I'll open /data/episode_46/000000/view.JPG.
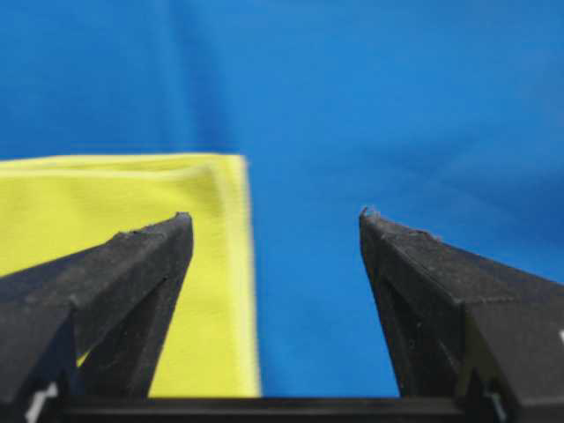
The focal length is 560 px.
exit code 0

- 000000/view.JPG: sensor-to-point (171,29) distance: 28.9 cm
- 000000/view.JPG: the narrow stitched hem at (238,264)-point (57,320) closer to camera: point (57,320)
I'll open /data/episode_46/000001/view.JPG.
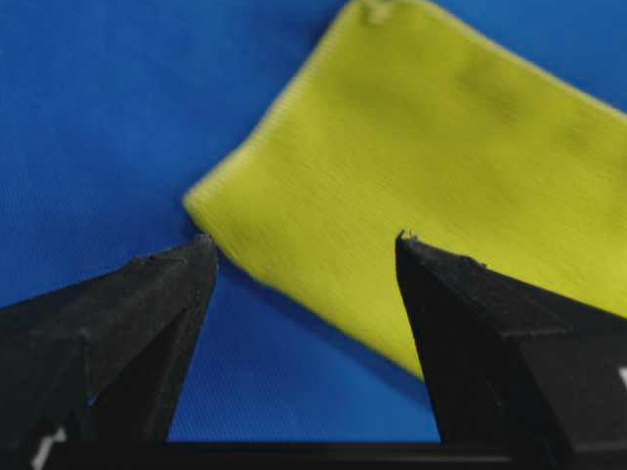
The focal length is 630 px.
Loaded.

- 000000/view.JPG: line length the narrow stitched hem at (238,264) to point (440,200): 9.9 cm
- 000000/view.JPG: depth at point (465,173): 26.6 cm
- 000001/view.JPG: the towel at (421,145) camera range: 22.7 cm
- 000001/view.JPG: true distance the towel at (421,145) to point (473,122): 2.3 cm
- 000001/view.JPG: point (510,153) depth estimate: 22.6 cm
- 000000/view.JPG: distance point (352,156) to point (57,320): 19.6 cm
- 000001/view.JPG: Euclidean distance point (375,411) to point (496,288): 8.3 cm
